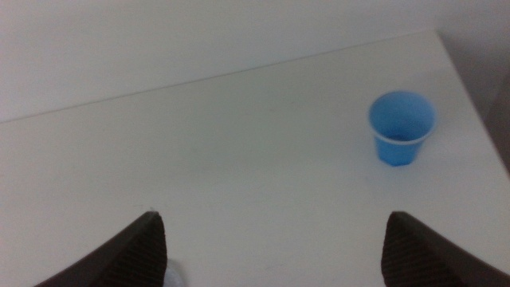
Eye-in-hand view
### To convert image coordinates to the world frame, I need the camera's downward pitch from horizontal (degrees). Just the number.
54

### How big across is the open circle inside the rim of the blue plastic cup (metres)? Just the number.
0.059

